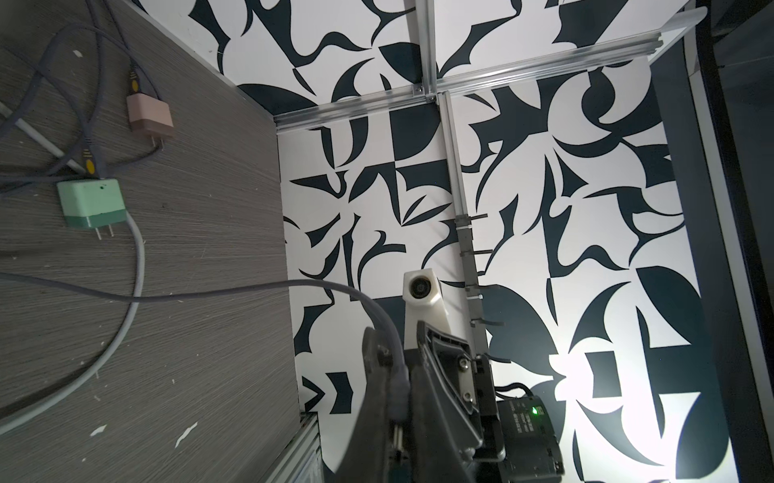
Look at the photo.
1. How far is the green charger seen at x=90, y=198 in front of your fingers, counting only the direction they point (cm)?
Roughly 19.9 cm
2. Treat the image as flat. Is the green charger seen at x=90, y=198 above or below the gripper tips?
Above
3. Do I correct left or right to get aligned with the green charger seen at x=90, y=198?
Left
